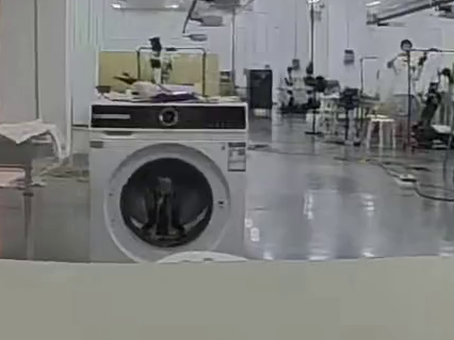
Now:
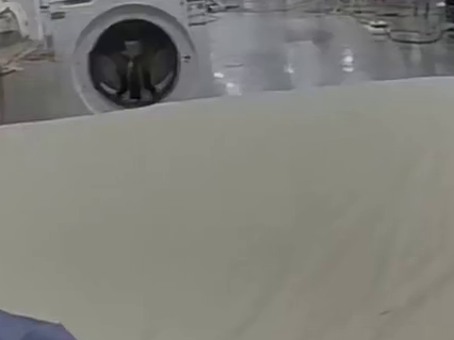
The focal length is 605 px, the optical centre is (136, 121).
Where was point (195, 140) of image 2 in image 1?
[242, 310]
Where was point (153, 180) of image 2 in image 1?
out of view
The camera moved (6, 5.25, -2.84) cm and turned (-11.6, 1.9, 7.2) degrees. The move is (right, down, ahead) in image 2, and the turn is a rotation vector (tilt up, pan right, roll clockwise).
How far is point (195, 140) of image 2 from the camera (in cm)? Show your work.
Same point in image 1: (242, 310)
Lens distortion: too large to triangulate
Depth by eye ≈ 94.8 cm
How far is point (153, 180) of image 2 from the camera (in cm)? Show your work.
Same point in image 1: out of view, so can't triangulate
Depth by eye ≈ 80.4 cm
